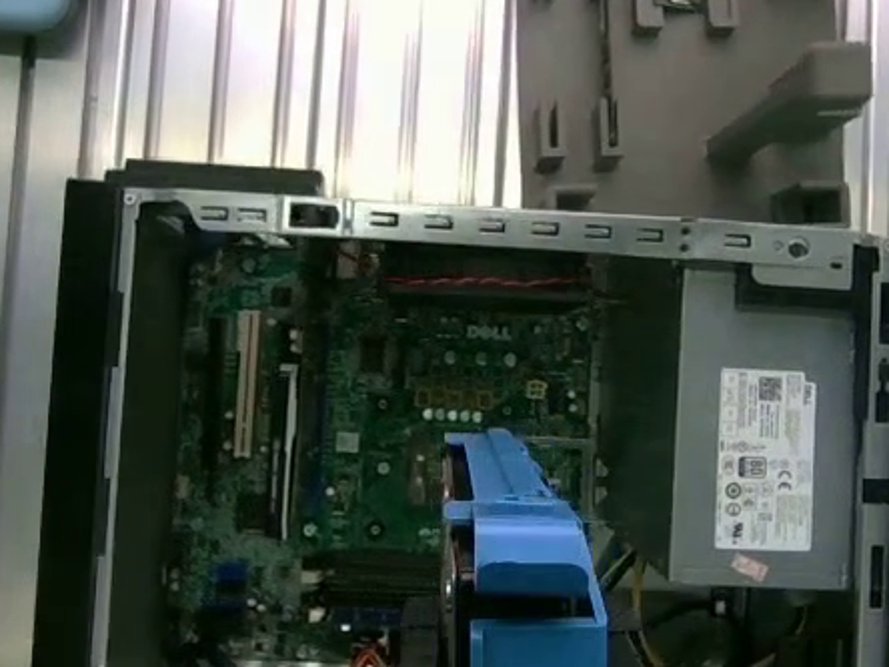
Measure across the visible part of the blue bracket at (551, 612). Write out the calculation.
Real size ≈ 2.1 cm
Edges: (474, 620), (604, 608)
Apparent size = √((604 - 474)² + (620 - 608)²) = 131 px
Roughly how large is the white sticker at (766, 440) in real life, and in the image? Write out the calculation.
Real size ≈ 7.8 cm
Edges: (763, 550), (768, 370)
Apparent size = √((768 - 763)² + (550 - 370)²) = 180 px
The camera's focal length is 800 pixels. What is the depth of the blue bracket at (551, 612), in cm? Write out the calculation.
Depth = focal length × real size / apparent size = 800 × 2.1 / 131 = 12.8 cm
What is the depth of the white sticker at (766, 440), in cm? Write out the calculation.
Depth = focal length × real size / apparent size = 800 × 7.8 / 180 = 34.7 cm
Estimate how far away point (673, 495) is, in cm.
34.1
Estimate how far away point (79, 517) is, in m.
0.315
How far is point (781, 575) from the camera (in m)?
0.341
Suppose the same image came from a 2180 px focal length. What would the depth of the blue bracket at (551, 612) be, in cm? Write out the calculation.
Depth = focal length × real size / apparent size = 2180 × 2.1 / 131 = 34.9 cm
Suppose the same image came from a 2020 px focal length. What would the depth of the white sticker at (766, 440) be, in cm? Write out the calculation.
Depth = focal length × real size / apparent size = 2020 × 7.8 / 180 = 87.5 cm
